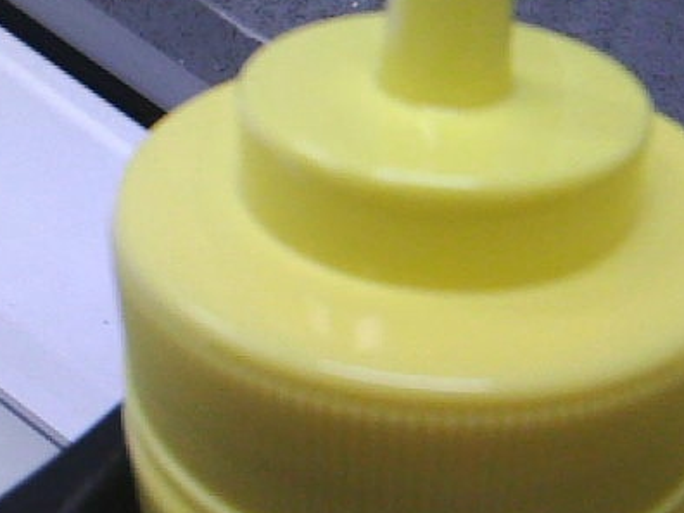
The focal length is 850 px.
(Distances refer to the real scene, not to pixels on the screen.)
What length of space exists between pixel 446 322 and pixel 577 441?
13 mm

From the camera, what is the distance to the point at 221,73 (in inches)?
15.25

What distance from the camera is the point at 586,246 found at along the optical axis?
0.218 ft

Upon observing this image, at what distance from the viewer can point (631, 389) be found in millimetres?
62

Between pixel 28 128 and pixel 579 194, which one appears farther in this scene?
pixel 28 128

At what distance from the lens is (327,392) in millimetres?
62

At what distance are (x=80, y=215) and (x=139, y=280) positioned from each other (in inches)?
13.79

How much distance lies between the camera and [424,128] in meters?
0.067

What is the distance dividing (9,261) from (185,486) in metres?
0.330

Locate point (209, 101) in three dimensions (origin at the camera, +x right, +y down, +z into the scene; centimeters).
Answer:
(-1.3, -1.5, 8.3)

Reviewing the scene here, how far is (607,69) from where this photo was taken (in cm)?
7.8

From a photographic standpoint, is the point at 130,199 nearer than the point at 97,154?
Yes

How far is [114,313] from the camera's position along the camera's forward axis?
0.371m

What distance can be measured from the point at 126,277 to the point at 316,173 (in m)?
0.018

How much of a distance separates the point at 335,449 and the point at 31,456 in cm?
24.3

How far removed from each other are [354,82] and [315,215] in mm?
14

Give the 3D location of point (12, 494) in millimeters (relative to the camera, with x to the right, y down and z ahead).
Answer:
(-29, 21, 81)

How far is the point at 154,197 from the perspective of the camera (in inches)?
2.92

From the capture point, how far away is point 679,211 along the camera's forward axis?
7.4cm

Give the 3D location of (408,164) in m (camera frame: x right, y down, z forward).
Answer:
(0.005, -0.007, 0.064)

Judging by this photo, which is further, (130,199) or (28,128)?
(28,128)
